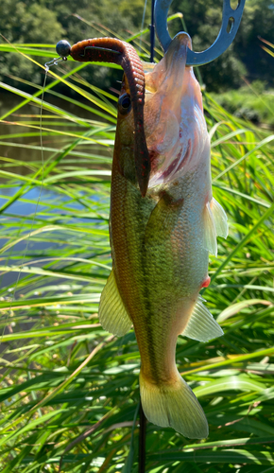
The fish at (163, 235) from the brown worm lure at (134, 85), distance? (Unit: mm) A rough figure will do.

roughly 116 mm

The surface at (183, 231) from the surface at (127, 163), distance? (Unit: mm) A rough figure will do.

roughly 66 mm

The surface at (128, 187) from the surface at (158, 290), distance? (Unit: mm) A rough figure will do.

roughly 80 mm

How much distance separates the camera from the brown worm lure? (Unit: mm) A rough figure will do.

roughly 330 mm

